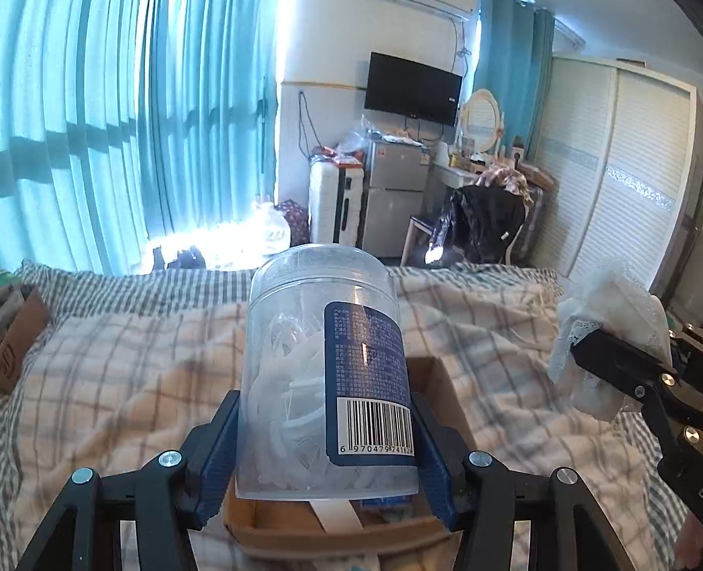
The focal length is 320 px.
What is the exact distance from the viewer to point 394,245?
2.172m

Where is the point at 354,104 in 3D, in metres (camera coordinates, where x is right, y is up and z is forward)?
(0.046, 1.257, 1.927)

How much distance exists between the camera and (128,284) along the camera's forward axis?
1.734 ft

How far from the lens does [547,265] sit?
2.421m

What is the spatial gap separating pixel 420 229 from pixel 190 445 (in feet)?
5.688

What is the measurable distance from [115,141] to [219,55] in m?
0.932

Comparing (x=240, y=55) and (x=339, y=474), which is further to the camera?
(x=240, y=55)

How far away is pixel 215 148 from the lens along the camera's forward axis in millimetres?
1915

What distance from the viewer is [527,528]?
0.208 meters

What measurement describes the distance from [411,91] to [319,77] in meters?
0.638

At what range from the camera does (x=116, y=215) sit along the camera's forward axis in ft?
4.289

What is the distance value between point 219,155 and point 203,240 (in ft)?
2.029

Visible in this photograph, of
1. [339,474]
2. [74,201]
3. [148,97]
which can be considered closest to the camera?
[339,474]

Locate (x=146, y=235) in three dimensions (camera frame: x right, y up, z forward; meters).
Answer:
(-1.460, 0.398, 1.919)

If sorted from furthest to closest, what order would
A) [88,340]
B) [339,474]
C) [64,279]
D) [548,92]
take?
[548,92] > [64,279] > [88,340] > [339,474]

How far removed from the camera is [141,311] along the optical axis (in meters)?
0.474

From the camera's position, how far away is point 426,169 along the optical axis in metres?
1.951

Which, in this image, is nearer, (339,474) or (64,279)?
(339,474)

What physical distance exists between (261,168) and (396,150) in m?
0.960

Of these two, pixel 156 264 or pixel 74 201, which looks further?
pixel 156 264

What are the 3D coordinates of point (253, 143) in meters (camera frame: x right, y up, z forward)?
(-0.669, 1.022, 2.006)

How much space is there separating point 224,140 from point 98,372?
79.61 inches

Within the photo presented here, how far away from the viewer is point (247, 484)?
70 millimetres
